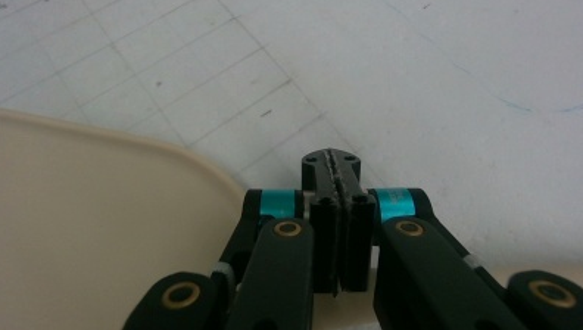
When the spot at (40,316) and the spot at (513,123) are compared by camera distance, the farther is the spot at (513,123).
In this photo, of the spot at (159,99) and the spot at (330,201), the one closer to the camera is the spot at (330,201).
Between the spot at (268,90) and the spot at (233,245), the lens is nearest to the spot at (233,245).
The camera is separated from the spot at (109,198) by 11 cm.
